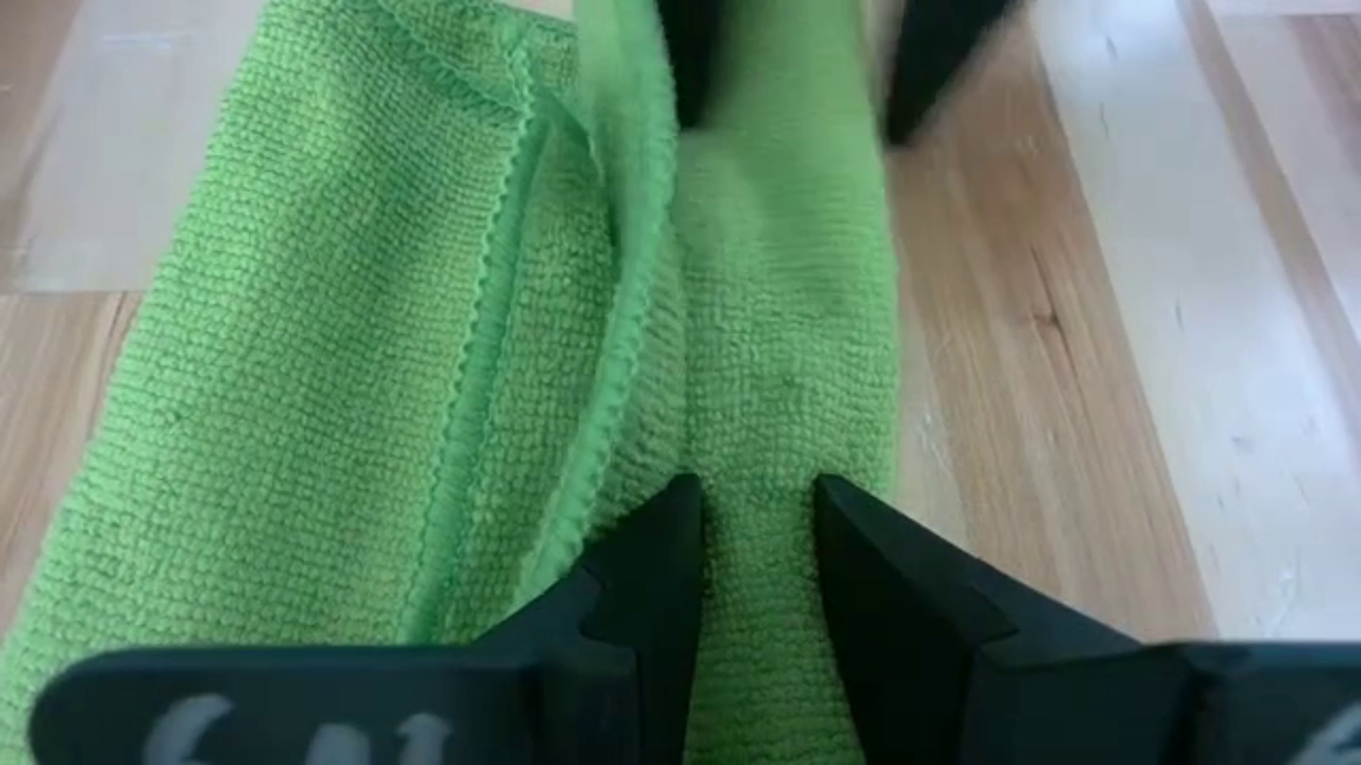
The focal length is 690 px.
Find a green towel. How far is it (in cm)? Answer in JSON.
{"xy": [513, 304], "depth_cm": 11.3}
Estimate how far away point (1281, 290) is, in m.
0.132
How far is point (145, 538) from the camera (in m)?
0.097
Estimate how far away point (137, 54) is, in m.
0.142
